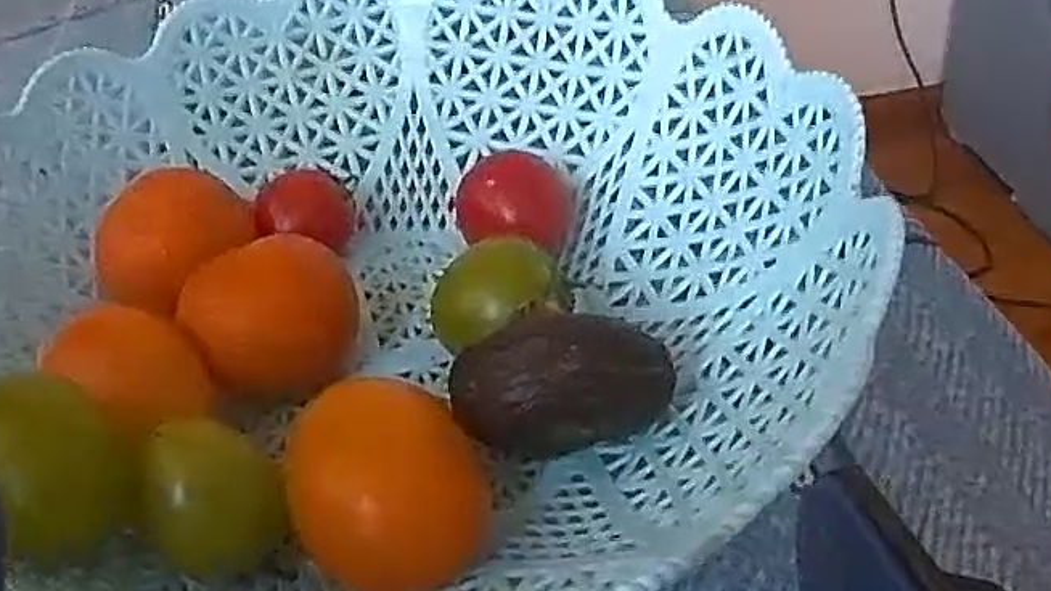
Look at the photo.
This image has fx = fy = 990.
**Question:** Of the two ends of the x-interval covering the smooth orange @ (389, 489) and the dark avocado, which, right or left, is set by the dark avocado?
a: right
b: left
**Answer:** a: right

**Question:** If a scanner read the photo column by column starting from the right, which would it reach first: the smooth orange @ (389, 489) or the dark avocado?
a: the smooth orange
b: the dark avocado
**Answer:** b: the dark avocado

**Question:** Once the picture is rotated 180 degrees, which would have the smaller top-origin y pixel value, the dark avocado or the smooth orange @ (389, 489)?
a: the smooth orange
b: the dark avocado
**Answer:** a: the smooth orange

